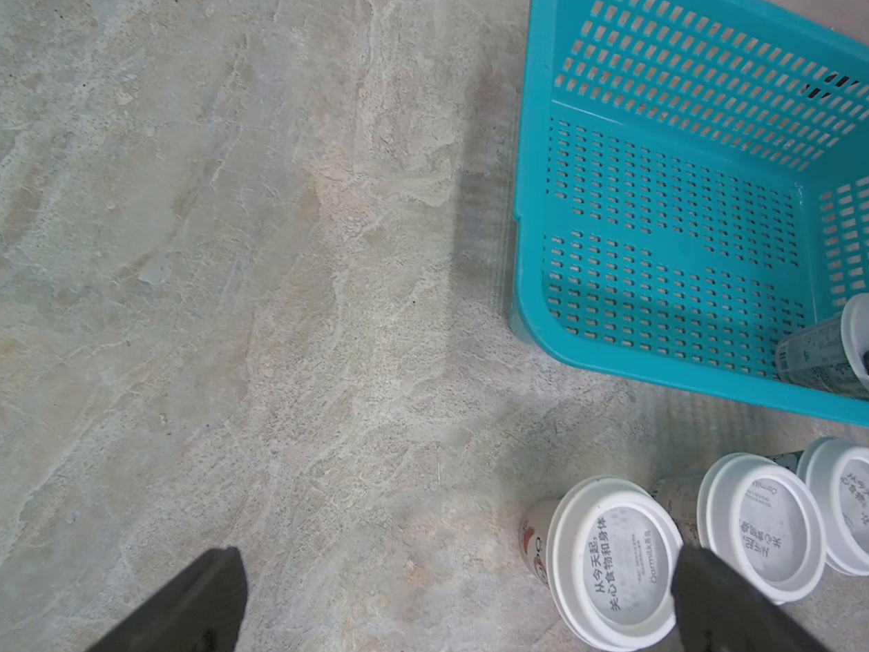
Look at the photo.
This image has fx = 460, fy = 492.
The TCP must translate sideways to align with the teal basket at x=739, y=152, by 9 in right.
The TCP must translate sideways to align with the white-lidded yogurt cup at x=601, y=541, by 3 in right.
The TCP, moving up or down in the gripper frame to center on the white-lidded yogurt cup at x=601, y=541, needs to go 4 in down.
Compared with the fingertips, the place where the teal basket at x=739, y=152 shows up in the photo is higher.
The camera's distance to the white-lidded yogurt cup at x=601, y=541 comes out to 9 in.
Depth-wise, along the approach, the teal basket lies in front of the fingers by 14 in.
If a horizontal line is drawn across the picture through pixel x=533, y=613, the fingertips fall above it.
